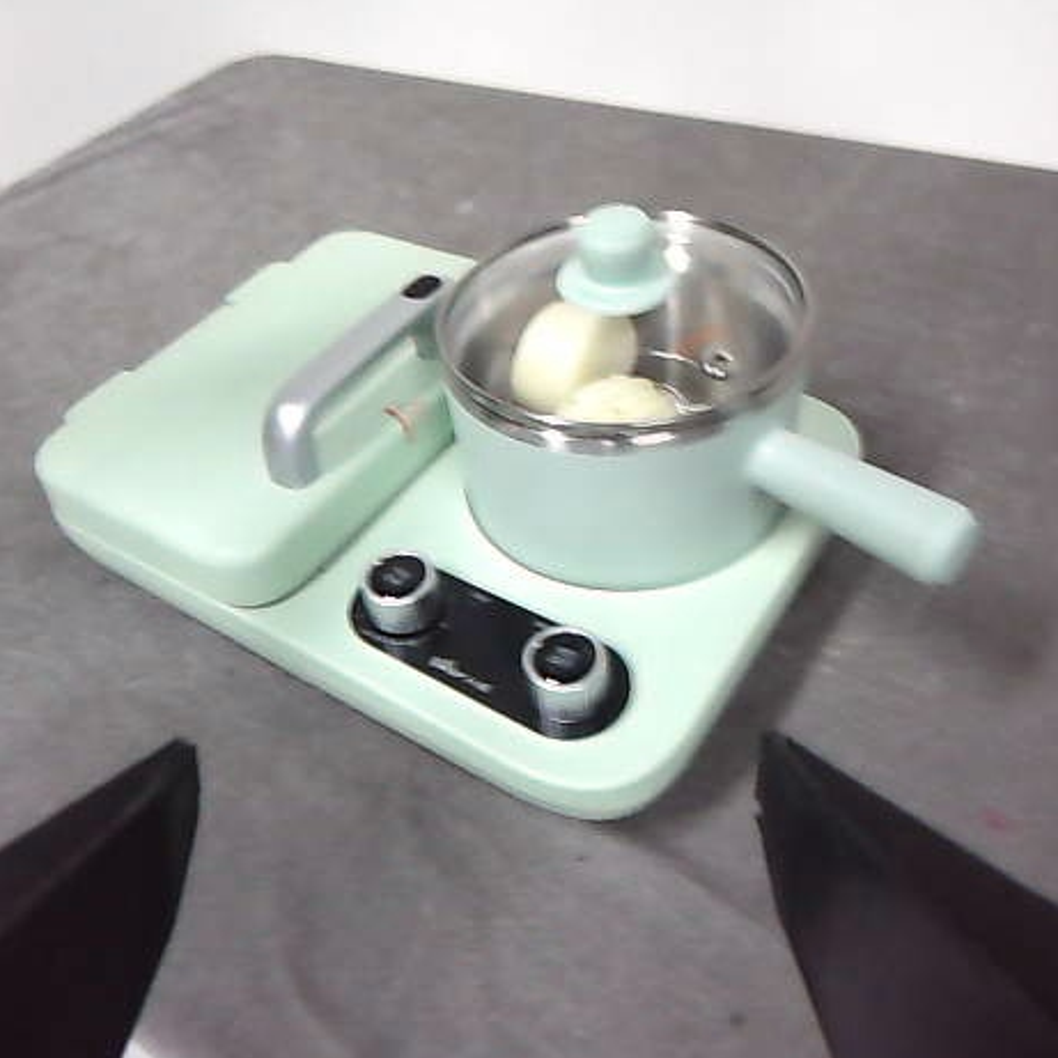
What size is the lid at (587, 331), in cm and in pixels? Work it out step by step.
Physical span ≈ 15.4 cm
Endpoints: (444, 358), (805, 292)
Apparent span = √((805 - 444)² + (358 - 292)²) = 367 px
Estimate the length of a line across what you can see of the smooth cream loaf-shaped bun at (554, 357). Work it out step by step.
Physical span ≈ 4.5 cm
Endpoints: (518, 348), (616, 373)
Apparent span = √((616 - 518)² + (373 - 348)²) = 101 px
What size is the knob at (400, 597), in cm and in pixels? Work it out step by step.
Physical span ≈ 3.6 cm
Endpoints: (400, 554), (400, 634)
Apparent span = 634 - 554 = 80 px
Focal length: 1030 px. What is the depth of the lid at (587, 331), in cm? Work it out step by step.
Distance = focal length · physical span / apparent span = 1030 · 15.4 / 367 = 43.2 cm
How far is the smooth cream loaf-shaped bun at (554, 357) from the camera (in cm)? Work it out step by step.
Distance = focal length · physical span / apparent span = 1030 · 4.5 / 101 = 45.9 cm
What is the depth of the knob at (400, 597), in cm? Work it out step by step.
Distance = focal length · physical span / apparent span = 1030 · 3.6 / 80 = 46.4 cm
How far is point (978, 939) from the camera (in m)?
0.077
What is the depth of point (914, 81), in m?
0.769
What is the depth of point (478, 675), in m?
0.423
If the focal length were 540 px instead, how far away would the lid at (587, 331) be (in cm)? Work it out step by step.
Distance = focal length · physical span / apparent span = 540 · 15.4 / 367 = 22.7 cm
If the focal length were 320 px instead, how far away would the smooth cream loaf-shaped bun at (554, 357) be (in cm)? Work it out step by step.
Distance = focal length · physical span / apparent span = 320 · 4.5 / 101 = 14.3 cm
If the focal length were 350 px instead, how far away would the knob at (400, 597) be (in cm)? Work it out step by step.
Distance = focal length · physical span / apparent span = 350 · 3.6 / 80 = 15.8 cm
